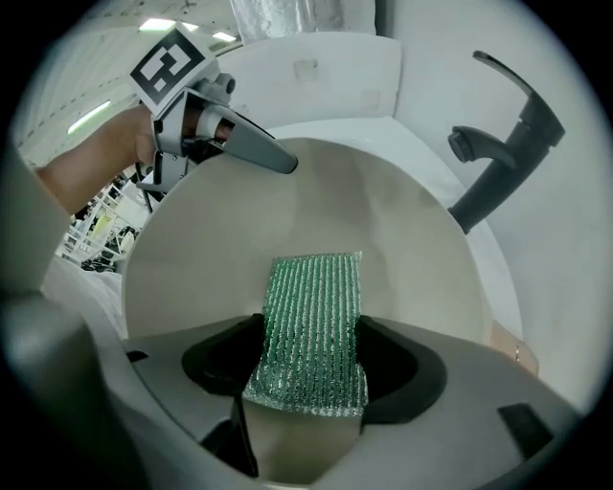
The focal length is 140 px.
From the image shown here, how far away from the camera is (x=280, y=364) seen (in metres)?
0.074

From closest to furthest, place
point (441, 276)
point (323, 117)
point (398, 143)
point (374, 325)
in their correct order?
point (374, 325) < point (441, 276) < point (398, 143) < point (323, 117)

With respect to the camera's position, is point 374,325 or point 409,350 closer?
point 409,350

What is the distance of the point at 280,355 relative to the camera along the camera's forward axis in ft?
0.254

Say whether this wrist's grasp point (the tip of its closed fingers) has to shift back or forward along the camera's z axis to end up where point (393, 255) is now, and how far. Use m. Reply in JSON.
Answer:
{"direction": "forward", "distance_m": 0.058}

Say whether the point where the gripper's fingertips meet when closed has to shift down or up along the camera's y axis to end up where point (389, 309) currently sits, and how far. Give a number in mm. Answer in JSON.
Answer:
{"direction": "down", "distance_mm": 22}

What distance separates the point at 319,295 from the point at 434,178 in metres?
0.268

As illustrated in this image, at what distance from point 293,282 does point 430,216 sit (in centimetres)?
17.6

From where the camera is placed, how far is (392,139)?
0.244 m

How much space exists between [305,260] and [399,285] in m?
0.123

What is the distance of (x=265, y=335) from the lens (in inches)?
3.43

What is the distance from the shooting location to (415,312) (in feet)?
0.451

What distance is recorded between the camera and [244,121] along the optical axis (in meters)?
0.095

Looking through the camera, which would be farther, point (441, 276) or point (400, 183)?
point (400, 183)

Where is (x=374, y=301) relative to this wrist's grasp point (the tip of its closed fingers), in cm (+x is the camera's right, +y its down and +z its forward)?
(8.5, 1.3, 5.0)

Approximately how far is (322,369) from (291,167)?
6.80 inches

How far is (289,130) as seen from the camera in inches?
11.94

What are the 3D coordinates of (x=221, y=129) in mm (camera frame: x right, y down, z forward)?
(-76, -102, 96)

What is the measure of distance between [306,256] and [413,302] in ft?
0.458

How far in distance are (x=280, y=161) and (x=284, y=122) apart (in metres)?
0.338

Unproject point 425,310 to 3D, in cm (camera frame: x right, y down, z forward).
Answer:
(13.7, 7.6, 13.3)

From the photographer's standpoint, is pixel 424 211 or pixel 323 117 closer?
pixel 424 211

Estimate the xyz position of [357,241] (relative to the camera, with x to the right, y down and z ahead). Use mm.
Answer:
(63, -5, 180)

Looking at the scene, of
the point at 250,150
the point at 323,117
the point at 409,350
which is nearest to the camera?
the point at 409,350

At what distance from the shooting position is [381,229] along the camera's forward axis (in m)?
0.176

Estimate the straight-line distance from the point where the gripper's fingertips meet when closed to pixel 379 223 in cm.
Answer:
14.8

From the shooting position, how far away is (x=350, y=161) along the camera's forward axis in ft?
0.556
